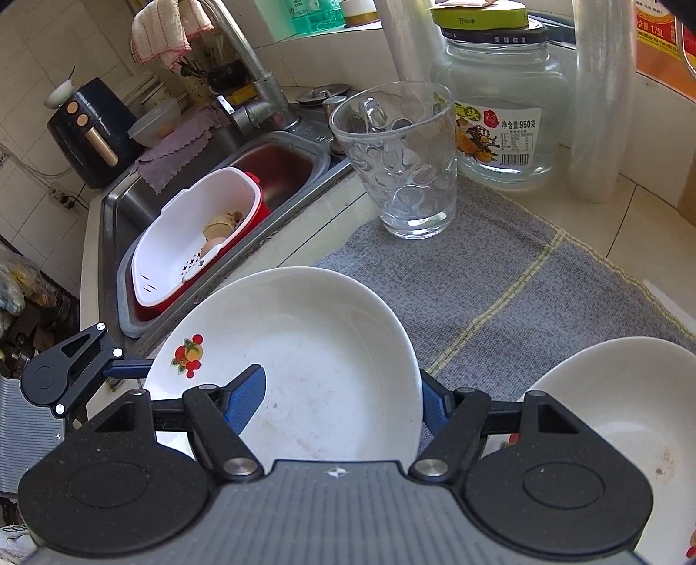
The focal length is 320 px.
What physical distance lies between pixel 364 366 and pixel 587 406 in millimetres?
122

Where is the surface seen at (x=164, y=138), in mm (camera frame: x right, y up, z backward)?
(-444, 410, -669)

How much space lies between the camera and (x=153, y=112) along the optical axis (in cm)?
63.5

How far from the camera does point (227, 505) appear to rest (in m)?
0.045

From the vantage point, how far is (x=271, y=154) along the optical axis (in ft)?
1.367

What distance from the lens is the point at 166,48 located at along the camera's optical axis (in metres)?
0.305

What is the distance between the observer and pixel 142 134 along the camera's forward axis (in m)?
0.647

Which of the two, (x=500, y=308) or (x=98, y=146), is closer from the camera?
(x=500, y=308)

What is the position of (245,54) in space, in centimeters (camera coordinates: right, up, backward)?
(-12.6, 33.4, -33.8)

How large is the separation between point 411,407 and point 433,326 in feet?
0.279

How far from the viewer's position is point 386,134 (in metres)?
0.153

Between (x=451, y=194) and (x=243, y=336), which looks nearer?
(x=243, y=336)

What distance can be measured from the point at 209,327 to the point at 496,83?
246mm

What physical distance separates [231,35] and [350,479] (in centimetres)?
48.6

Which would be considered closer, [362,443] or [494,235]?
[362,443]

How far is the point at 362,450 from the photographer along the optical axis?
13.2 cm

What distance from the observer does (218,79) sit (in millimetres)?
600

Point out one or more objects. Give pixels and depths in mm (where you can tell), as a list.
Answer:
- grey mat (479, 296): 191 mm
- glass mug (400, 161)
- jar (500, 109): 171 mm
- sink (183, 183)
